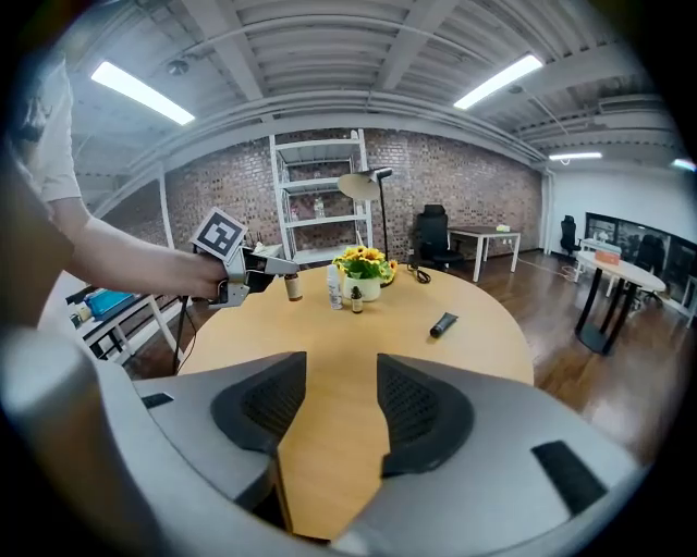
Q1. Determine whether the surface at 463,263 or the surface at 279,156 is closer to the camera.
A1. the surface at 279,156

Q2. Determine whether the surface at 293,178 or the surface at 374,277 is closer to the camera.
A2. the surface at 374,277

Q3. Determine whether the surface at 441,140 or the surface at 241,138 is closer to the camera.
A3. the surface at 241,138

Q4. Depth estimate for the surface at 337,158, please.
A4. 205cm

Q5. Estimate the true distance between the surface at 463,263 and the surface at 374,277.
A5. 316cm

